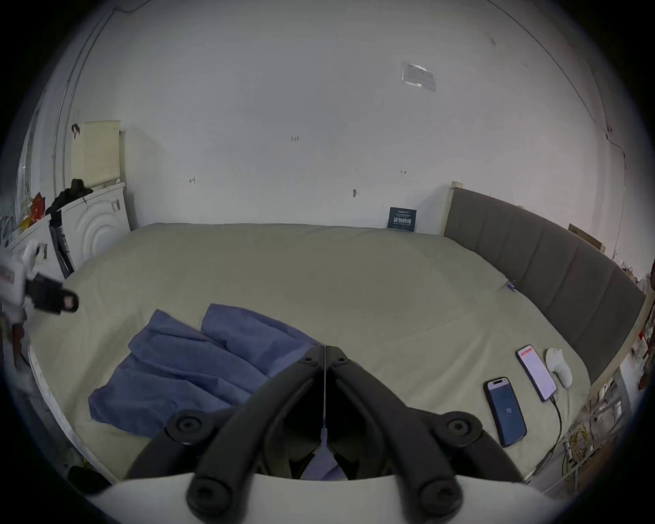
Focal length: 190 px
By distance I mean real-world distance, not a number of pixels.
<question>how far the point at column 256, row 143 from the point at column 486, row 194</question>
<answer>60 inches</answer>
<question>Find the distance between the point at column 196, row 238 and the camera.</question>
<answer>31 inches</answer>
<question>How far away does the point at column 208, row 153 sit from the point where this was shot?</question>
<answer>34 inches</answer>
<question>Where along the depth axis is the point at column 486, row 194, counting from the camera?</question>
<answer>40 inches</answer>
